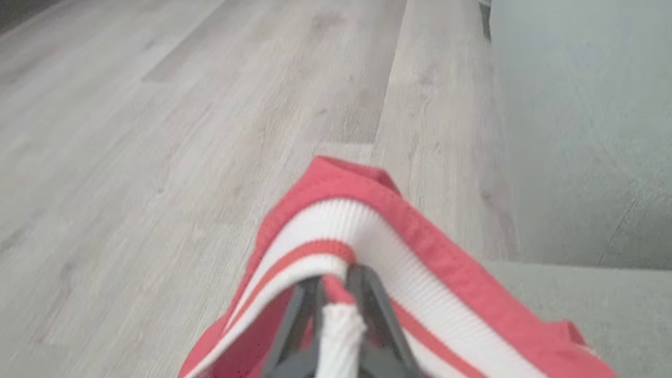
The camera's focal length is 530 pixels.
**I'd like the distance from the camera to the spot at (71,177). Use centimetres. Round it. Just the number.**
118

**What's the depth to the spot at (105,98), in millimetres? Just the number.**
1510

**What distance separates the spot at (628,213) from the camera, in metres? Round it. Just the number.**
0.48

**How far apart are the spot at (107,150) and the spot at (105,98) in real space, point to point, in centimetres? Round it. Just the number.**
31

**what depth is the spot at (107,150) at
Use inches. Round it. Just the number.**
50

